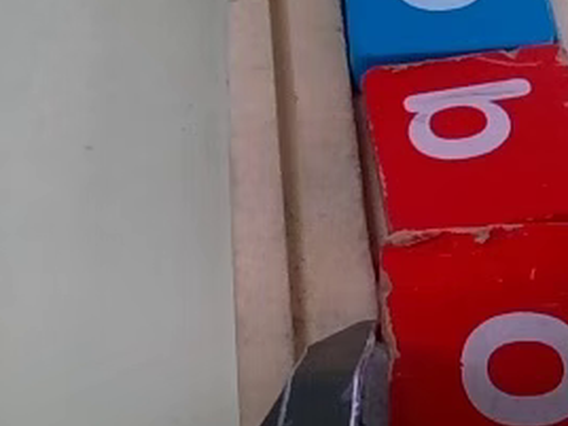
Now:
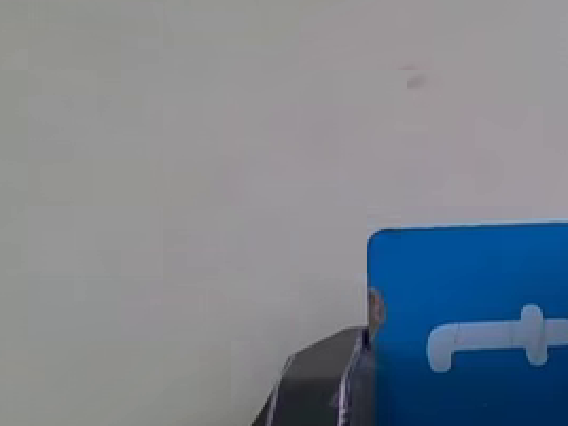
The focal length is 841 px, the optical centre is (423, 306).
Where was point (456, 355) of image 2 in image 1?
moved
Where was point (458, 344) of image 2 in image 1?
moved
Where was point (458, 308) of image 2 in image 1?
moved
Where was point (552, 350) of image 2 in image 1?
moved
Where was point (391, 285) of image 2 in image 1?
moved
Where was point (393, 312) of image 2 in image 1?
moved
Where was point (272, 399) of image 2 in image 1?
on the gripper
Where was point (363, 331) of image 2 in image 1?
on the gripper
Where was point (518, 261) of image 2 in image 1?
moved
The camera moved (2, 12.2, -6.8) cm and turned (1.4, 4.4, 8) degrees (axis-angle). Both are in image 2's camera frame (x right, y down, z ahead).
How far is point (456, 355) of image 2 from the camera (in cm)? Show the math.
Match in image 1: it moved, so can't triangulate
Depth ≈ 9.5 cm
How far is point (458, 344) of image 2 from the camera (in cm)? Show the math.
Match in image 1: it moved, so can't triangulate
Depth ≈ 9.5 cm
